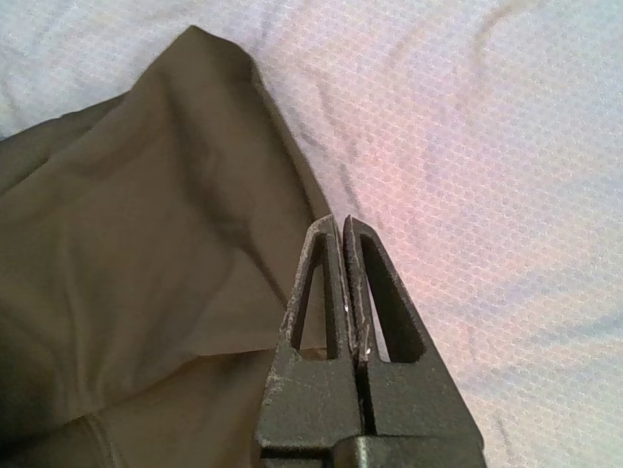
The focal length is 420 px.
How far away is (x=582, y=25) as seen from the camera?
0.998ft

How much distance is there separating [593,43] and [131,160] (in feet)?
1.135

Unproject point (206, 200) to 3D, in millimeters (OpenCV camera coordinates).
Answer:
(-75, -24, 295)

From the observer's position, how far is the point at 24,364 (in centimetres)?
31.5

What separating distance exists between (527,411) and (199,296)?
0.873ft

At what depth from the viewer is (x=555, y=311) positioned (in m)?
0.314

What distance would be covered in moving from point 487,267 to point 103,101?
1.111 ft

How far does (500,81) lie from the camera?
311 millimetres

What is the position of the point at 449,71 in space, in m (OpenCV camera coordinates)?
(0.104, -0.122, 0.314)

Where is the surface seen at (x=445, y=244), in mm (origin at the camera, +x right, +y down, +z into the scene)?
(103, 8, 322)

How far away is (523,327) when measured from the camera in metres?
0.317

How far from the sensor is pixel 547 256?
12.35 inches

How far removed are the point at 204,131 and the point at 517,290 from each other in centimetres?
25.8

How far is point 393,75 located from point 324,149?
0.077 metres

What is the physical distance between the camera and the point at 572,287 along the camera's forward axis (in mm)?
313

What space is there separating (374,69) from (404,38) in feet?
0.105

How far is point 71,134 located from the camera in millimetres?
306

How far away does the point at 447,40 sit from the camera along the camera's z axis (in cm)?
31.3
